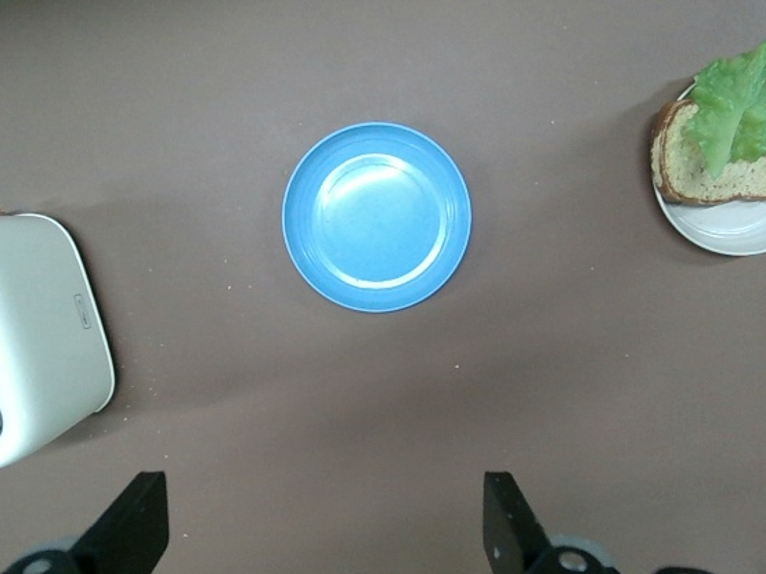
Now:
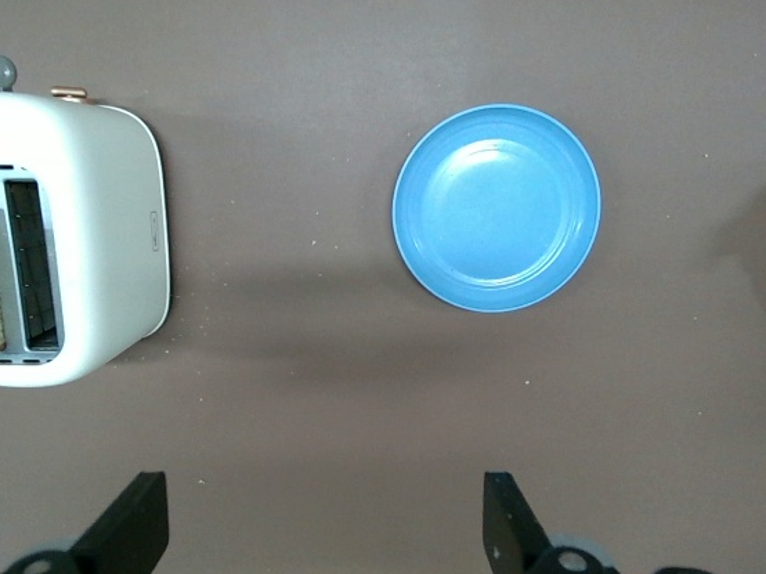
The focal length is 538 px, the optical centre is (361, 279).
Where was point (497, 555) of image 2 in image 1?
on the gripper
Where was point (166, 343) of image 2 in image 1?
[123, 412]
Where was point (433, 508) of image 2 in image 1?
[406, 508]
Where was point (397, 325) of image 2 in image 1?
[324, 343]
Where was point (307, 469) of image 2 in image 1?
[280, 499]
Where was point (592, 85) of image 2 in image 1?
[432, 88]
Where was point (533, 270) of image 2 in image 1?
[428, 262]
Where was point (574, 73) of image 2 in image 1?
[414, 83]
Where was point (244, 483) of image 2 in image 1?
[225, 526]
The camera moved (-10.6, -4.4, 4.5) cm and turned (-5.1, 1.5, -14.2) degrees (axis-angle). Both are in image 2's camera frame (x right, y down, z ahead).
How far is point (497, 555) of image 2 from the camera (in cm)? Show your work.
Same point in image 1: it moves with the camera, so can't triangulate
Estimated depth ≈ 13.1 cm
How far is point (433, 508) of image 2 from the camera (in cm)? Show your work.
Same point in image 1: (406, 508)
Lens distortion: small
Corrected for the turn = (406, 508) rotated by (5.1, -1.5, 14.2) degrees = (341, 456)
Shift in x = 341 - 433 = -92 px
Pixels from centre = 341 - 361 = -20 px
Depth = (focal length × move right - pixels from centre × move ahead) / shift = (538 × (-10.6) - (-20) × 4.5) / (-92) = (-5702.8 - (-90)) / (-92) = -5612.8 / (-92) = 61.0 cm
